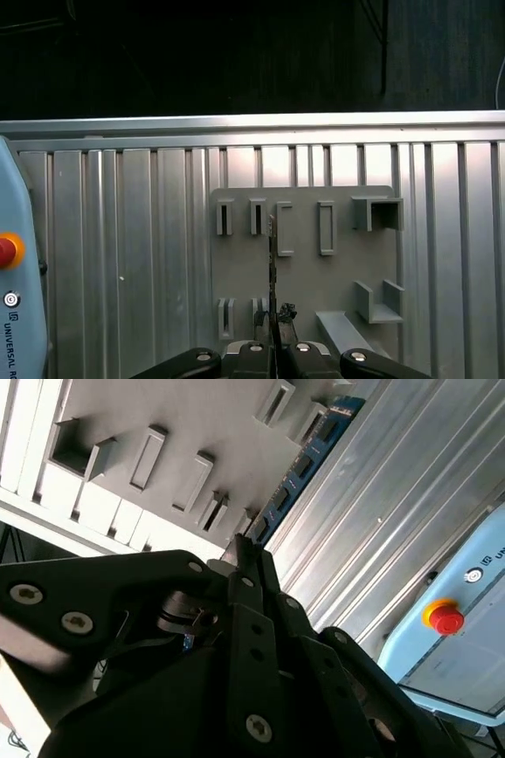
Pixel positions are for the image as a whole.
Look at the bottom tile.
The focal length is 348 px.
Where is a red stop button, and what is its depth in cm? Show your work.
Location: (444, 617)
Endpoints: (442, 598), (442, 635)
Size in the image = 635 − 598 = 37 px
Real size ≈ 3.7 cm
Distance = focal length × real size ÷ size in the image = 348 × 3.7 ÷ 37 = 34.8 cm
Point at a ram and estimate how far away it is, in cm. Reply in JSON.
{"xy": [309, 461], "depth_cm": 16.1}
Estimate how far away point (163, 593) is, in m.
0.108
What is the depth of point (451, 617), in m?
0.339
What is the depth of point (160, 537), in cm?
36.4
